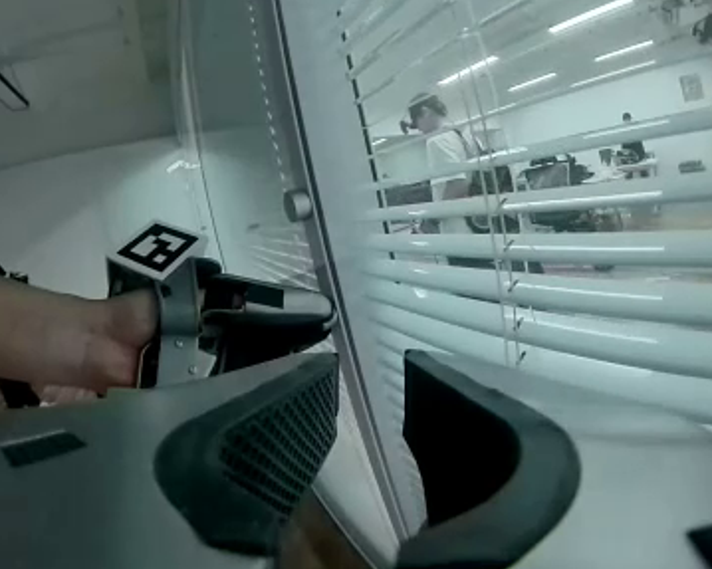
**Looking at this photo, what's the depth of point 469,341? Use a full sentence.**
The z-distance from the camera to point 469,341 is 8.4 in.

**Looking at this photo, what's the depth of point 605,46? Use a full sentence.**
The z-distance from the camera to point 605,46 is 2.8 in.

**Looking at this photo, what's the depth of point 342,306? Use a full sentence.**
The z-distance from the camera to point 342,306 is 12.2 in.

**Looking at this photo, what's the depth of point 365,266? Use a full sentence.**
The z-distance from the camera to point 365,266 is 11.4 in.

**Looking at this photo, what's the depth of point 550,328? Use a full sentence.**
The z-distance from the camera to point 550,328 is 6.1 in.

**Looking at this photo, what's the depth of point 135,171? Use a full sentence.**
The z-distance from the camera to point 135,171 is 85.0 in.

